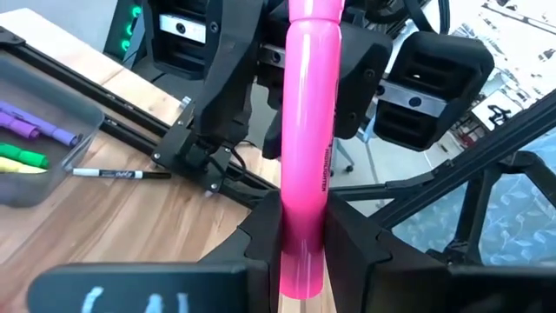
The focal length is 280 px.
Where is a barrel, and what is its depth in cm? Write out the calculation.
Position in the image: (306, 149)
Opposite edges: (282, 147), (330, 150)
Size in pixels = √((330 - 282)² + (150 - 147)²) = 48 px
True size ≈ 1.7 cm
Depth = focal length × true size / size in pixels = 280 × 1.7 / 48 = 9.9 cm
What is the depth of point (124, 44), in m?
1.710
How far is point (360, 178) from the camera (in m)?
2.777
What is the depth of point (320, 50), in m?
0.087
